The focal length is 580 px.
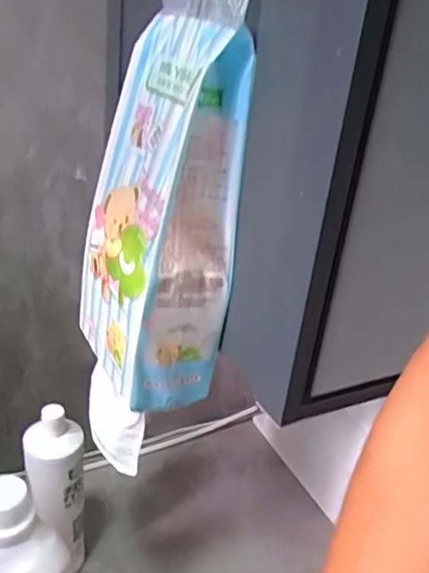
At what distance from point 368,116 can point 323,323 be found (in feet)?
0.544

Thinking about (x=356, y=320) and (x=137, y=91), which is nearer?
(x=356, y=320)

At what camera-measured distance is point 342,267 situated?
0.450 meters

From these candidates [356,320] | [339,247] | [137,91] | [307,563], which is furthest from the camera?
[307,563]

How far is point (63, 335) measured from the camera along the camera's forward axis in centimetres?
89.7

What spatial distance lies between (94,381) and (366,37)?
44.0cm

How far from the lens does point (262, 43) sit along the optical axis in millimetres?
442

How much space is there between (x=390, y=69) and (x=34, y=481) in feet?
1.987

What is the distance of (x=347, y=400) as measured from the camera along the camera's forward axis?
51.8 cm

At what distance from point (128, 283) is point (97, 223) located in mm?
108

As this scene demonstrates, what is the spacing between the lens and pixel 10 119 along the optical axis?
718 mm

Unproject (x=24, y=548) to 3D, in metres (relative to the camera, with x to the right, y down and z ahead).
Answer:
(-0.191, 0.263, 0.581)

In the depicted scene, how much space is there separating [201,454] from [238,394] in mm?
130

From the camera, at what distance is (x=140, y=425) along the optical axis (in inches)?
23.03

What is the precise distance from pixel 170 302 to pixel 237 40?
0.732ft

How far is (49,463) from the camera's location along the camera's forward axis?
0.705 m

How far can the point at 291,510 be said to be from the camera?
37.81 inches

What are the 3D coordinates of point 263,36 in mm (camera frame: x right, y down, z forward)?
(37, -189, 438)

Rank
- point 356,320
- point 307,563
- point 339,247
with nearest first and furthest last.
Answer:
point 339,247, point 356,320, point 307,563

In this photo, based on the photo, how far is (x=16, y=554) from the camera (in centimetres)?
57.5

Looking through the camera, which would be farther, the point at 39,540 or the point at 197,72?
the point at 39,540

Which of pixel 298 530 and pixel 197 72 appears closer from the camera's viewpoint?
pixel 197 72

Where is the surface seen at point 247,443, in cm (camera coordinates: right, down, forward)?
(6.0, 29.0, 108.0)
